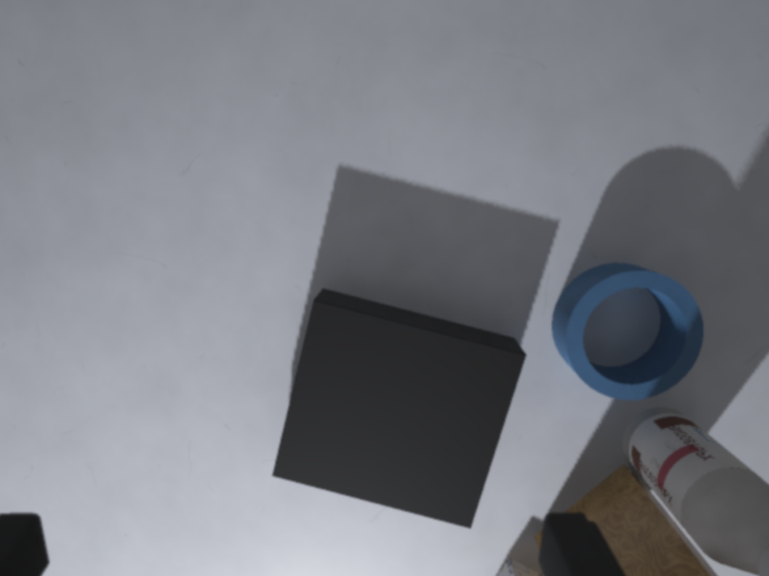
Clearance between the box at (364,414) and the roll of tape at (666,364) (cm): 3.1 centimetres
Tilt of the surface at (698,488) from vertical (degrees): 0 deg
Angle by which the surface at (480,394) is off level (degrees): 0 deg
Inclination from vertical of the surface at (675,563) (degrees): 0 deg
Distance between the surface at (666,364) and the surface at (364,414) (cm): 23.8 centimetres
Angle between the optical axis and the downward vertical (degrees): 10 deg
